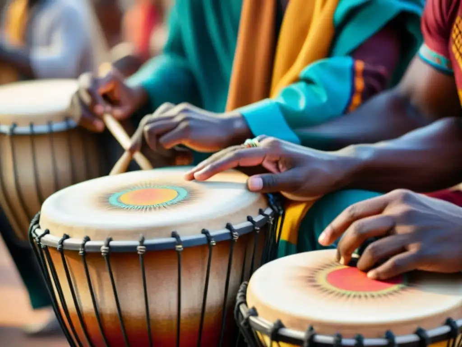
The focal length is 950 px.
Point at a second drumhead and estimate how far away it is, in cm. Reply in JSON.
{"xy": [149, 205], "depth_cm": 131.5}
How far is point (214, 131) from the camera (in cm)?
146.6
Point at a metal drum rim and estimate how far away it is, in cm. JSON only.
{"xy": [153, 242], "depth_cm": 122.8}
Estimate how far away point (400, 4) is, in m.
1.59
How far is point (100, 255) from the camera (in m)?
1.25
